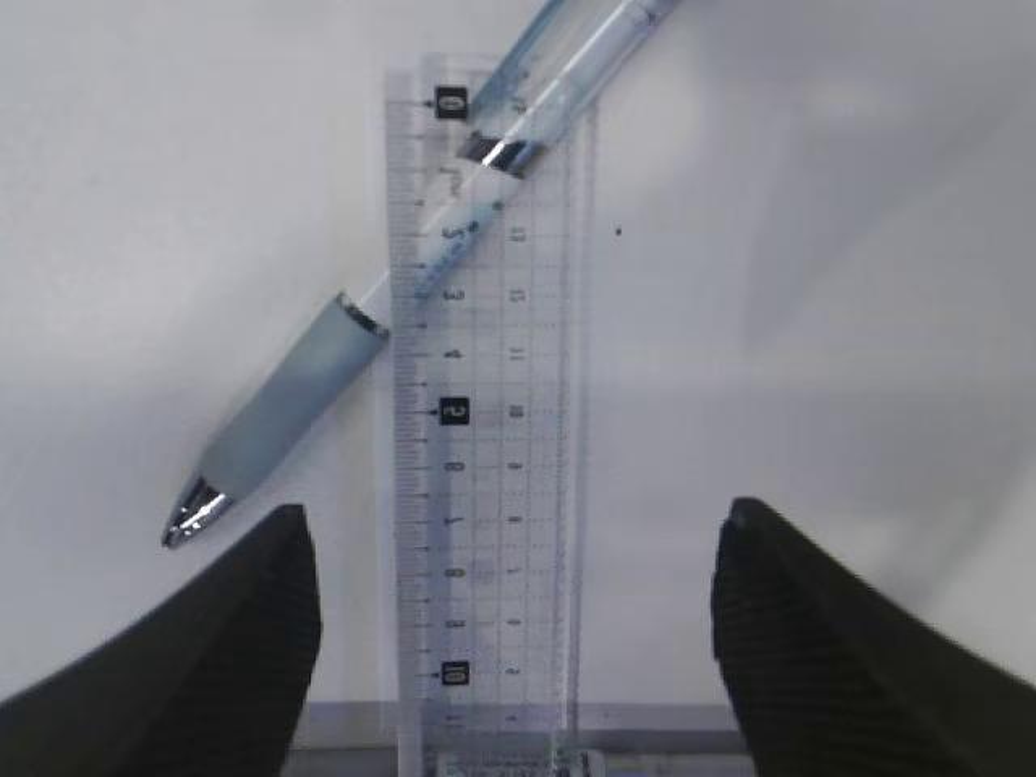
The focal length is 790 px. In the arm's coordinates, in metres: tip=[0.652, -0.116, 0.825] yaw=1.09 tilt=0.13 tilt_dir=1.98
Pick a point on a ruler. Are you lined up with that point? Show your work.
Ruler: pixel (486, 421)
Spot straight below the gripper: (501, 460)
Offset right in the picture: about -0.003 m
Offset up in the picture: about 0.008 m
Picture right, in the arm's axes = (cos(yaw), sin(yaw)) = (cos(1.09), sin(1.09)) = (0.462, 0.887)
Picture up, in the arm's axes = (-sin(yaw), cos(yaw)) = (-0.887, 0.462)
Move = offset right * picture right + offset up * picture up = -0.003 * (0.462, 0.887) + 0.008 * (-0.887, 0.462) = (-0.008, 0.001) m
Target = tip + move = (0.652, -0.116) + (-0.008, 0.001) = (0.644, -0.115) m
Length of the move = sqrt((-0.008)^2 + 0.001^2) = 0.008 m
Lined up (within 0.02 m)? 0.008 < 0.02, so yes
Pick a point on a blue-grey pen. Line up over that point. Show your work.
Blue-grey pen: pixel (301, 395)
Spot straight below the gripper: (501, 460)
Offset right in the picture: about -0.034 m
Offset up in the picture: about 0.013 m
Picture right, in the arm's axes = (cos(yaw), sin(yaw)) = (cos(1.09), sin(1.09)) = (0.462, 0.887)
Picture up, in the arm's axes = (-sin(yaw), cos(yaw)) = (-0.887, 0.462)
Move = offset right * picture right + offset up * picture up = -0.034 * (0.462, 0.887) + 0.013 * (-0.887, 0.462) = (-0.027, -0.024) m
Target = tip + move = (0.652, -0.116) + (-0.027, -0.024) = (0.625, -0.140) m
Length of the move = sqrt((-0.027)^2 + (-0.024)^2) = 0.036 m
Lined up to begin with (within 0.02 m)? 0.036 >= 0.02, so no
